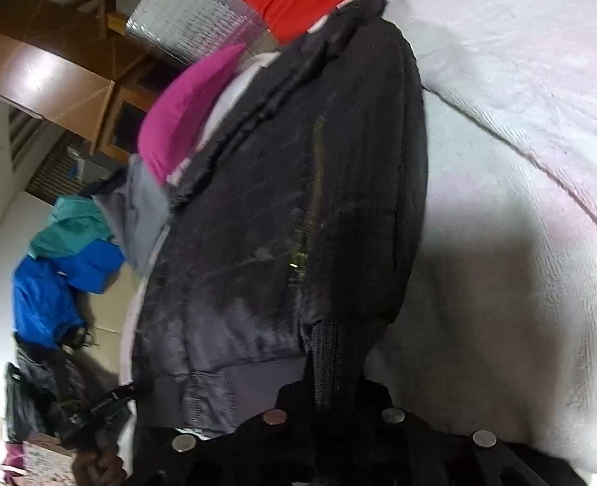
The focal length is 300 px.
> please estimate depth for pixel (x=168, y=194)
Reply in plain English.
The range from the camera to pixel (x=168, y=194) is 0.812 m.
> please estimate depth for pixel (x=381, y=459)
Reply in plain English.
The range from the camera to pixel (x=381, y=459) is 0.060 m.
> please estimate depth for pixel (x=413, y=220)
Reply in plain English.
The range from the camera to pixel (x=413, y=220) is 0.120 m.
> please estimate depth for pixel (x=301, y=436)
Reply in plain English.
The range from the camera to pixel (x=301, y=436) is 0.070 m.
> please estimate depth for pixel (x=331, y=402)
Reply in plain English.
The range from the camera to pixel (x=331, y=402) is 0.084 m.
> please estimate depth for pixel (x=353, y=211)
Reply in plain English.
The range from the camera to pixel (x=353, y=211) is 0.120 m.
